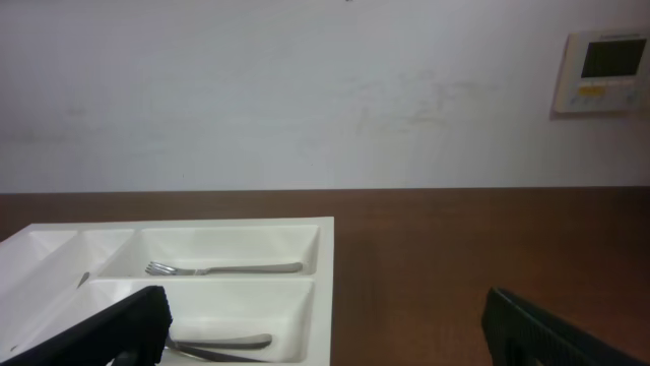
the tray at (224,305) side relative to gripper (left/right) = Left.
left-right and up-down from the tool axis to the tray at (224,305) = Left: 10.4 cm and down: 19.2 cm.
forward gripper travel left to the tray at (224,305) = 18.9 cm.
